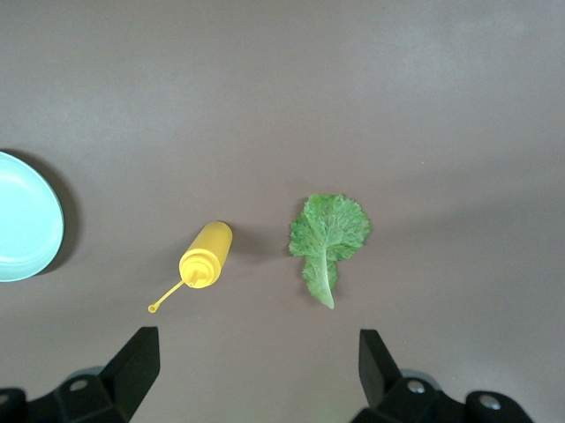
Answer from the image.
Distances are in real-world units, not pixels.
### Length of the straight line joining the spot at pixel (172, 195) and the spot at pixel (89, 351)? Answer in a sentence.
The vector from the spot at pixel (172, 195) to the spot at pixel (89, 351) has a length of 31.0 cm.

### How much distance separates the camera from the spot at pixel (58, 291)? Answer in a sentence.
The picture puts the spot at pixel (58, 291) at a depth of 54.3 cm.

### What's the distance from my viewpoint to the spot at pixel (99, 248)? Answer in a sentence.
The picture puts the spot at pixel (99, 248) at a depth of 52.8 cm.

### If I'm looking through this camera, how far away is the spot at pixel (89, 351)? Answer in a sentence.
In camera coordinates, the spot at pixel (89, 351) has a depth of 56.8 cm.

### What's the depth of the spot at pixel (539, 196) in this frame? Answer in a sentence.
Seen from the camera, the spot at pixel (539, 196) lies at a depth of 52.5 cm.

### Range to the spot at pixel (432, 174)? Answer in a sentence.
The spot at pixel (432, 174) sits 51.3 cm from the camera.

